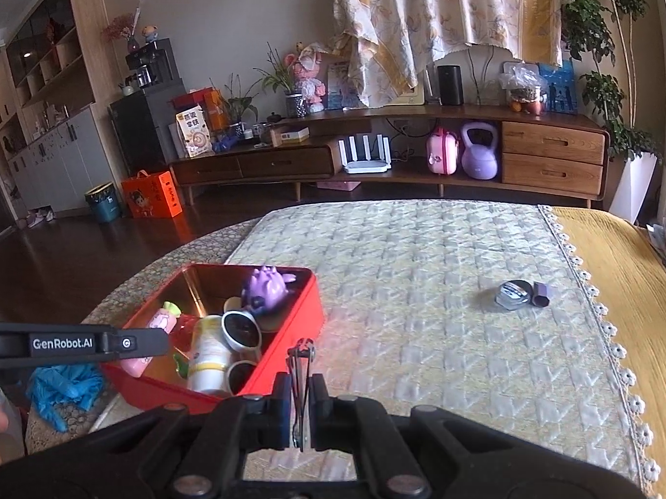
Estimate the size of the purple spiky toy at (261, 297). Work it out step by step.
Actual size ≈ 5.1 cm
Edge pixels: (253, 314), (276, 269)
Size in the image = √((276 − 253)² + (314 − 269)²) = 51 px
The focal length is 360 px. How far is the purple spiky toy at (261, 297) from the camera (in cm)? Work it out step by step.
Distance from the camera = focal length × actual size ÷ size in the image = 360 × 5.1 ÷ 51 = 36.0 cm
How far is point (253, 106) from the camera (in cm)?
204.0
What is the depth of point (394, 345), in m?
0.35
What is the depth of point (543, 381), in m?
0.27
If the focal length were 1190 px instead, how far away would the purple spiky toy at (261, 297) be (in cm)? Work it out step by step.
Distance from the camera = focal length × actual size ÷ size in the image = 1190 × 5.1 ÷ 51 = 119.0 cm
